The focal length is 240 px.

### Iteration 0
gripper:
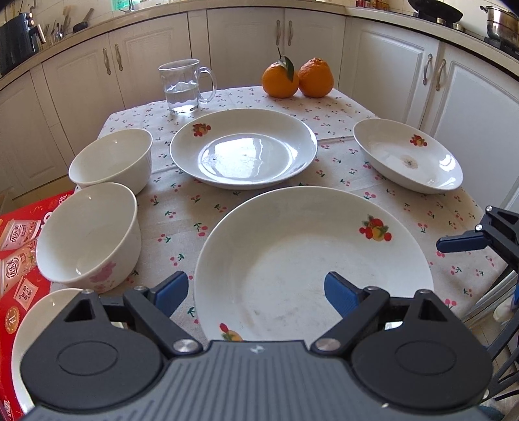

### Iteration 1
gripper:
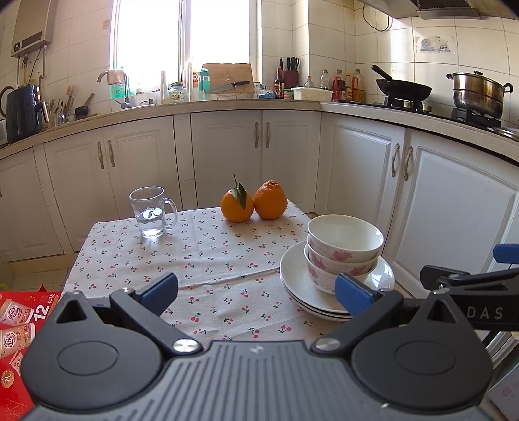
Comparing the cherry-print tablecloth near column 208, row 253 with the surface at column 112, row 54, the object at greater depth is the surface at column 112, row 54.
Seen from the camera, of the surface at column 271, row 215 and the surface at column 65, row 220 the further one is the surface at column 65, row 220.
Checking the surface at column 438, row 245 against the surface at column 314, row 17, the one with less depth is the surface at column 438, row 245.
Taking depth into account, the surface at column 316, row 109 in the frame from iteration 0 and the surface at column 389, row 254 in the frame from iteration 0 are 34.7 cm apart.
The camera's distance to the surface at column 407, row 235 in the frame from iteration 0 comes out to 18.1 cm.
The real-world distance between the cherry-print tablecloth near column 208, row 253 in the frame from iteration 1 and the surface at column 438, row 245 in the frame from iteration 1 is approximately 84.1 cm.
